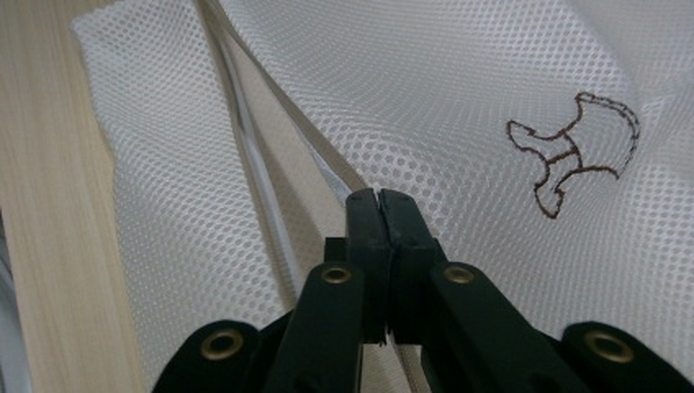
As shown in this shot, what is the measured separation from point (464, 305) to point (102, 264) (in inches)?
6.92

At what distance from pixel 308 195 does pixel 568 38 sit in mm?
163

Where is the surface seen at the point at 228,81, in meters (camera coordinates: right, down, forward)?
(-0.064, -0.064, 0.194)

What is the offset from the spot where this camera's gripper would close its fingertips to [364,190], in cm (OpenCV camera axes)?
(-0.3, -1.0, 0.7)

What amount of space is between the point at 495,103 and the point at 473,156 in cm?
4.0

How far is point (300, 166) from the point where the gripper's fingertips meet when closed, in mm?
74

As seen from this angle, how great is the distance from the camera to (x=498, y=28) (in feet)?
0.651

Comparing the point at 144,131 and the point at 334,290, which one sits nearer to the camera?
the point at 334,290

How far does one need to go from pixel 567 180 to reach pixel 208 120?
183 millimetres

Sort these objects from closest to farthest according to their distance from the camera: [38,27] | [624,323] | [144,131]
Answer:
[624,323] < [144,131] < [38,27]

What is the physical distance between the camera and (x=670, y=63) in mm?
189

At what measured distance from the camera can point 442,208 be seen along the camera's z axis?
0.148 m

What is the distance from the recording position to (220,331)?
2.43 inches

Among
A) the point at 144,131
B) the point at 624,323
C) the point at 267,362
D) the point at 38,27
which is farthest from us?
the point at 38,27

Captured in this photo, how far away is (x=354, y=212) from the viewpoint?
0.097 metres

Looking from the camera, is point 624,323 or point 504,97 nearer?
point 624,323

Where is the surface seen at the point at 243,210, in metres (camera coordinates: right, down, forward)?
(-0.048, 0.006, 0.166)

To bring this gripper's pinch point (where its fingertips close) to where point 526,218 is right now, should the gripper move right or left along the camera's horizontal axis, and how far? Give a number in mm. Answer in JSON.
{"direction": "right", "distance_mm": 76}

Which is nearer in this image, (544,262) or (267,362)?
(267,362)

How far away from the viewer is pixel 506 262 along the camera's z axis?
159 mm

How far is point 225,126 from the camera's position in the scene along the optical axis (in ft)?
0.599

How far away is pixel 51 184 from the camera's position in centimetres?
18.6

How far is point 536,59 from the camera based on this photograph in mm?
194

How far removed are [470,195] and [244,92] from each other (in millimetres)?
129

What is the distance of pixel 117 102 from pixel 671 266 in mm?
284

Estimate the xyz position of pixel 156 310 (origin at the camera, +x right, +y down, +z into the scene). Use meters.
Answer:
(-0.086, 0.051, 0.160)

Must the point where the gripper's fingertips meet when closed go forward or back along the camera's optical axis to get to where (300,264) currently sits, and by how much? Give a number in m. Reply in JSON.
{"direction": "forward", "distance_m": 0.050}
